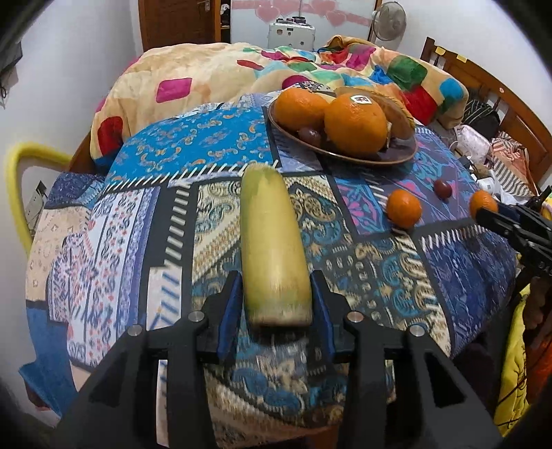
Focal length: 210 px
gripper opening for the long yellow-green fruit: 3.5 cm
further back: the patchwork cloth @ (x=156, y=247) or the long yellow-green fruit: the patchwork cloth
